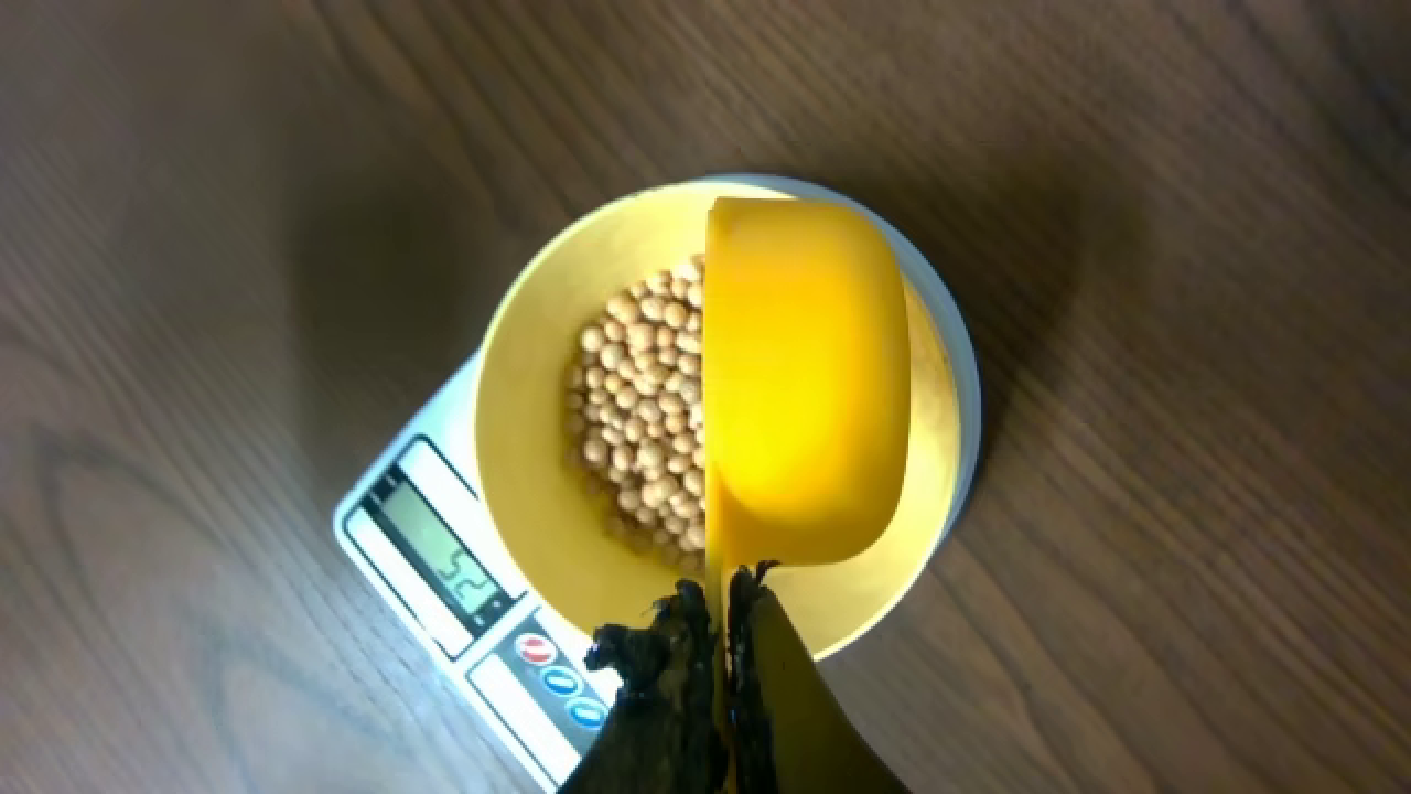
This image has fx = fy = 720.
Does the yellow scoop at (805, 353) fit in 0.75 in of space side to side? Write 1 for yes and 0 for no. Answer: 0
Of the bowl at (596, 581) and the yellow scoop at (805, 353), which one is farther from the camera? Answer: It's the bowl.
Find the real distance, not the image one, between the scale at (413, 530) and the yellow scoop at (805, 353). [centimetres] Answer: Straight line: 20 cm.
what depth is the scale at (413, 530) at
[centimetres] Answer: Around 26 cm.
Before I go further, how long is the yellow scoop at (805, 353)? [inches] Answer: Roughly 2 in at its longest.
